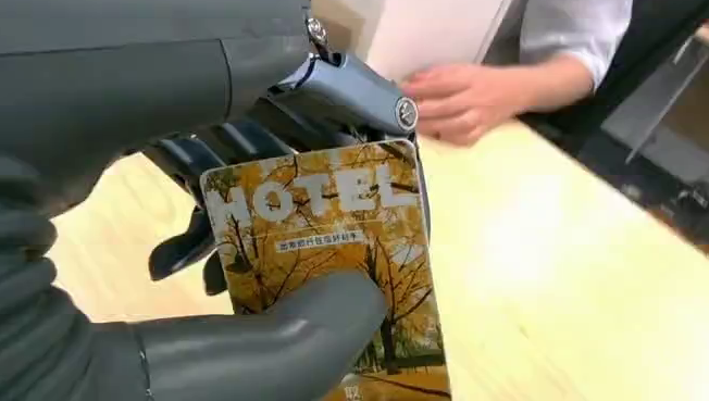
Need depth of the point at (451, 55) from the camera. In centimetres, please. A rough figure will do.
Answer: about 57 cm
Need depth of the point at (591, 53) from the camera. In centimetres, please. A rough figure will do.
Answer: about 57 cm
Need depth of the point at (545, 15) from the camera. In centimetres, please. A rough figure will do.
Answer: about 58 cm
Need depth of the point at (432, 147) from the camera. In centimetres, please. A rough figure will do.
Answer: about 46 cm
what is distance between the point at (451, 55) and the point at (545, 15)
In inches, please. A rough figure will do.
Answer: about 5 in
